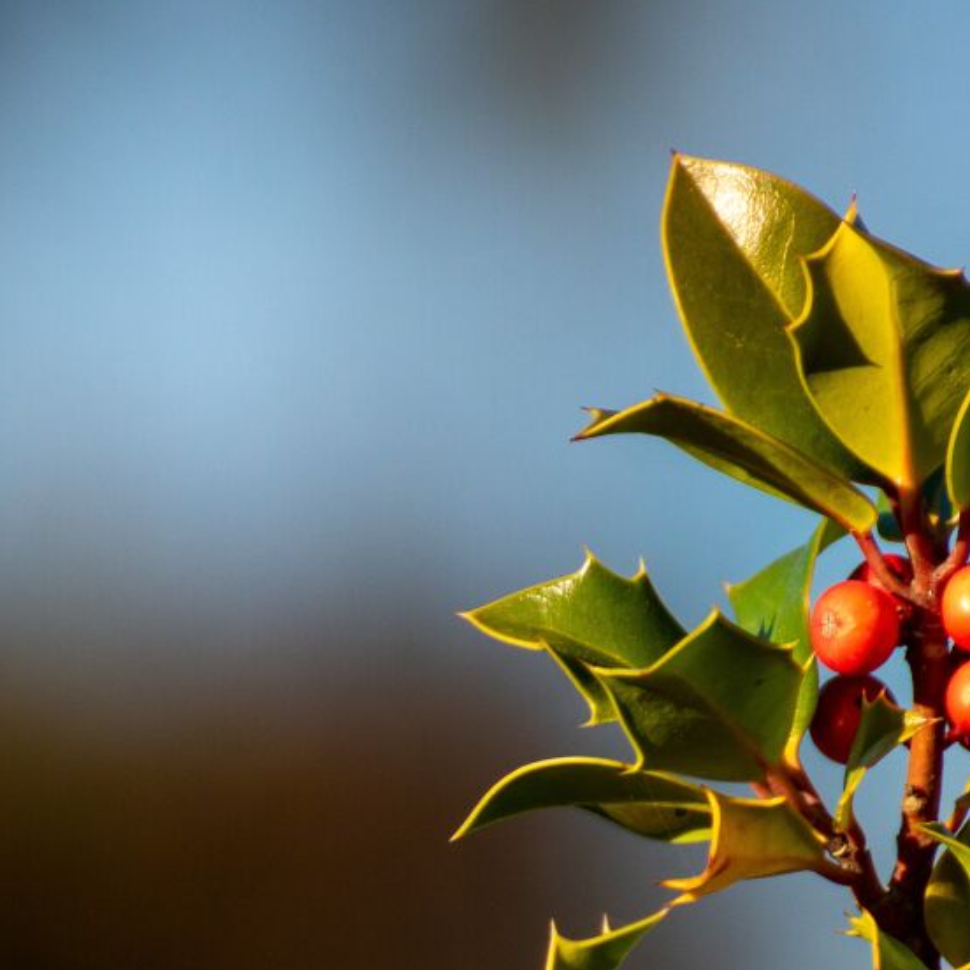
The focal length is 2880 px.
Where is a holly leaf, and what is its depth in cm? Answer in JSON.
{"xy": [751, 292], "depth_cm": 29.3}
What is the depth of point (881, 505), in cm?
30.2
